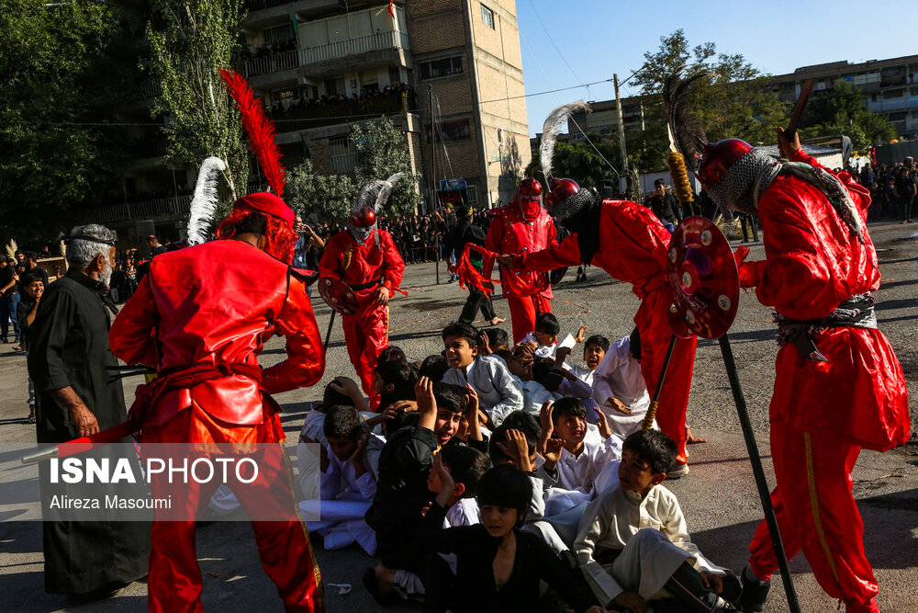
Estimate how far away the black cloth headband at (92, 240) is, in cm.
387.3
